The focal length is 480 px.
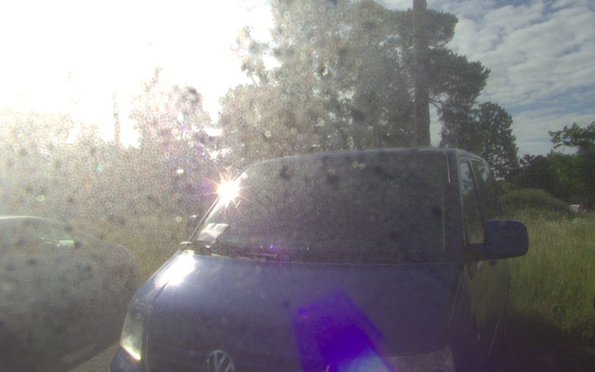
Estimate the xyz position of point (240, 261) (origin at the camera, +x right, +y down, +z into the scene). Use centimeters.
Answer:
(-32, 40, 260)

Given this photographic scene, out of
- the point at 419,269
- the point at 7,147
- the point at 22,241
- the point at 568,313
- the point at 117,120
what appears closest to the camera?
the point at 419,269

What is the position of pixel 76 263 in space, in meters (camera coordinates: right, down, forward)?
(-3.15, 1.06, 6.48)

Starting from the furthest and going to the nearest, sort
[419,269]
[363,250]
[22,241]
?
[22,241] > [363,250] > [419,269]

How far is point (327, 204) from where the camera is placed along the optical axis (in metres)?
4.04

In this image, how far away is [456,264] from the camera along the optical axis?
237 centimetres

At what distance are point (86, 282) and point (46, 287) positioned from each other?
2.23 ft

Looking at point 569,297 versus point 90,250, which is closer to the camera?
point 569,297

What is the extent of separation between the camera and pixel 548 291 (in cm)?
609

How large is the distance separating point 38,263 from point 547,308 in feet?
20.7

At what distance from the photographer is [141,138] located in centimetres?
6461

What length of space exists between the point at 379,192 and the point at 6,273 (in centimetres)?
464

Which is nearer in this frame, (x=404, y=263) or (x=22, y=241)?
(x=404, y=263)

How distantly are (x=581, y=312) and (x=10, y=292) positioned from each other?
673cm

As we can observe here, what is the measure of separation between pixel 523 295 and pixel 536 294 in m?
0.14

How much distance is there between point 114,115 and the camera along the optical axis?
31952 millimetres

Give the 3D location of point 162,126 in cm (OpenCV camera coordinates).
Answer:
(-1752, -737, 6098)

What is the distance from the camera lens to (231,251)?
275 cm

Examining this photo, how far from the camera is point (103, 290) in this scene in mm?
6917

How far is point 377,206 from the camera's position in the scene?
5.69 meters

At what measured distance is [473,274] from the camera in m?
2.41

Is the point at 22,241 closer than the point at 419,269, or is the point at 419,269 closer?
the point at 419,269

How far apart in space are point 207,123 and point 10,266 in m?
55.1
